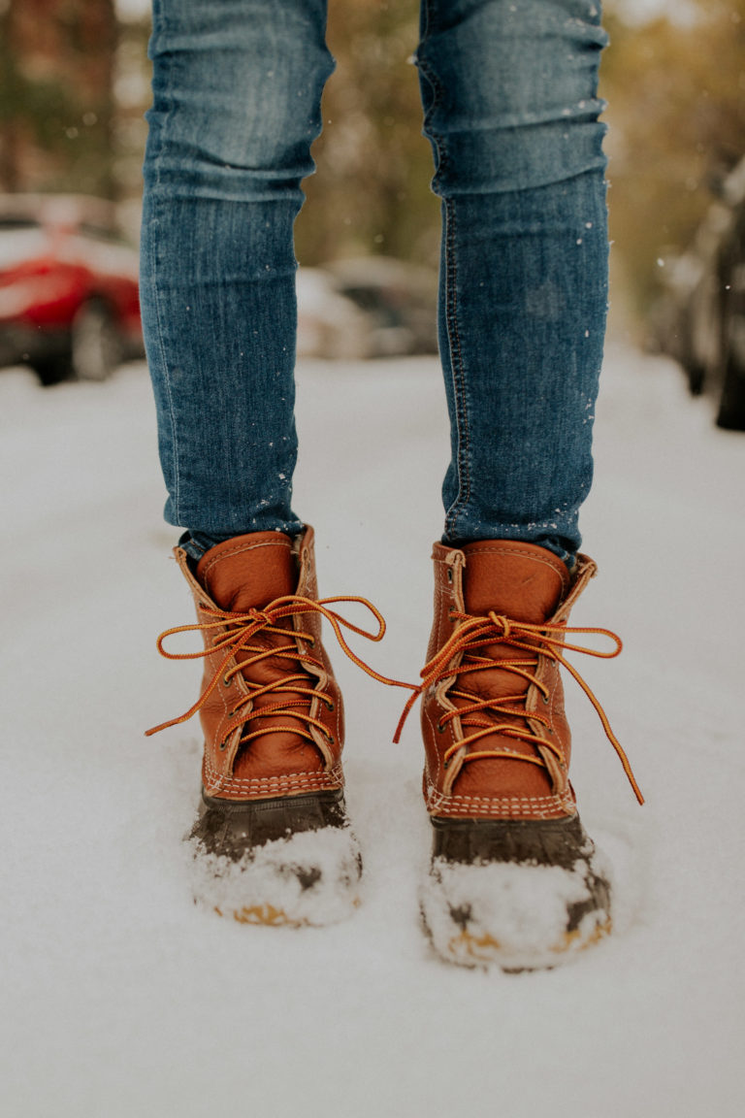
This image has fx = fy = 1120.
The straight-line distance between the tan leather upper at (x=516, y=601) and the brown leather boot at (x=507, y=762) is 9.8cm.
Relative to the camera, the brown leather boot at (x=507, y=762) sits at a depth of 64.7cm.
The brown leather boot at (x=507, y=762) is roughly 11.4cm across.
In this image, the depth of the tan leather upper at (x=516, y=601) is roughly 68.1cm.
